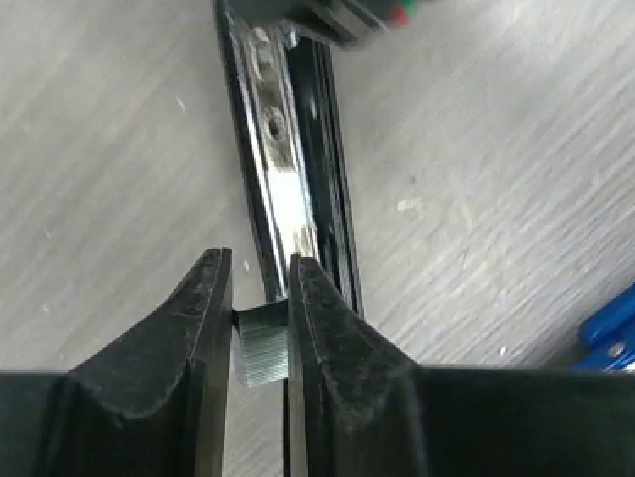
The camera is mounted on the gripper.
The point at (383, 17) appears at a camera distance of 12.1cm.
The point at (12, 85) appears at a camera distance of 25.9cm.
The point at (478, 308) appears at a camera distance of 27.4cm.
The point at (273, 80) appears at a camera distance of 21.8cm.
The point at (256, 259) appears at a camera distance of 27.2cm.
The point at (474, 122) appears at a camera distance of 25.8cm.
